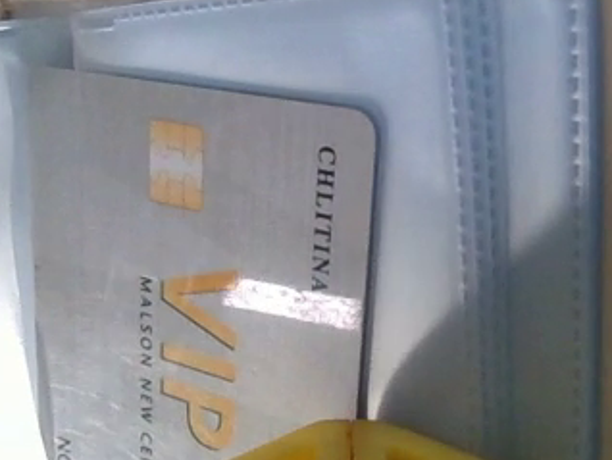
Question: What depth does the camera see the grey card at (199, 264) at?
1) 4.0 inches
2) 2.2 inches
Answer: 1

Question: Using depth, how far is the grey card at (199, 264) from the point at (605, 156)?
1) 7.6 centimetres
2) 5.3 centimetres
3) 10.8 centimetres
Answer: 2

